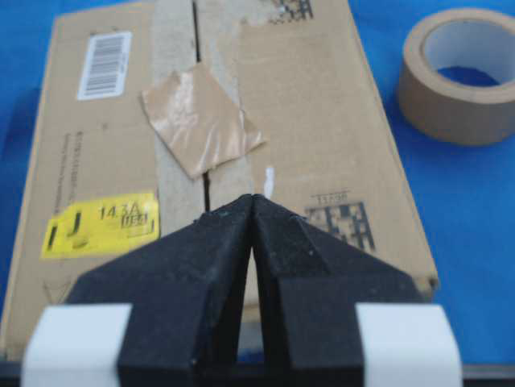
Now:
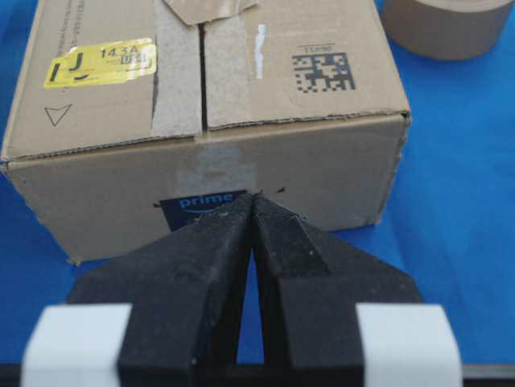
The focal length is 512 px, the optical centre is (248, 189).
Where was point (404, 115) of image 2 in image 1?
[431, 283]
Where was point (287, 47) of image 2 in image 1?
[299, 197]
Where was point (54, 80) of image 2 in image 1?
[51, 248]
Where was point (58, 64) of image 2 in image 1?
[55, 228]
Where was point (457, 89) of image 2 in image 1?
[483, 184]
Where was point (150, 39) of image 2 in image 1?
[151, 194]
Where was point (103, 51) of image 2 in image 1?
[102, 210]
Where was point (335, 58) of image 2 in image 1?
[352, 210]
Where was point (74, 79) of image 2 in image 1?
[73, 248]
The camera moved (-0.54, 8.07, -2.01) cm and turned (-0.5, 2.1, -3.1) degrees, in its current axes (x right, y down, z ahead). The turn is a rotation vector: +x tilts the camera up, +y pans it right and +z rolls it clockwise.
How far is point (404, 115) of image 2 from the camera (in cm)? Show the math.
Same point in image 1: (431, 283)
Lens distortion: small
Corrected for the turn = (431, 283) rotated by (0.5, -2.1, 3.1) degrees = (405, 286)
Shift in y = 286 - 115 = 171 px
Pixels from centre = 286 - 189 = 97 px
Depth = (focal length × move down - pixels from centre × move ahead) / shift = (512 × 8.07 - 97 × (-2.01)) / 171 = (4131.84 - (-194.97)) / 171 = 4326.81 / 171 = 25.3 cm
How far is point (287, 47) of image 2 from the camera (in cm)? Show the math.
Same point in image 1: (299, 197)
Lens distortion: small
Corrected for the turn = (299, 197) rotated by (0.5, -2.1, 3.1) degrees = (280, 195)
Shift in y = 195 - 47 = 148 px
Pixels from centre = 195 - 189 = 6 px
Depth = (focal length × move down - pixels from centre × move ahead) / shift = (512 × 8.07 - 6 × (-2.01)) / 148 = (4131.84 - (-12.06)) / 148 = 4143.9 / 148 = 28.0 cm
